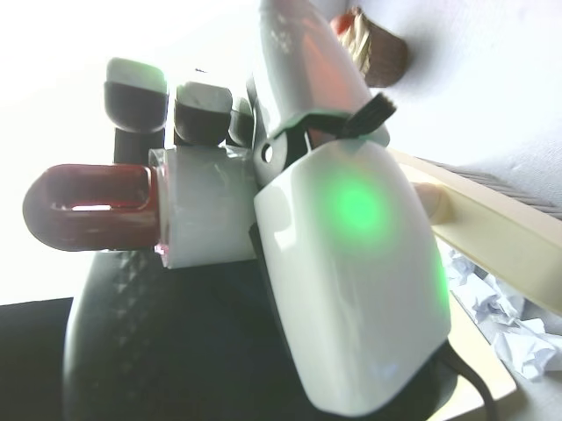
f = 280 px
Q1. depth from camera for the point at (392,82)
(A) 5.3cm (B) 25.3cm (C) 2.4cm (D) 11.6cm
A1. B

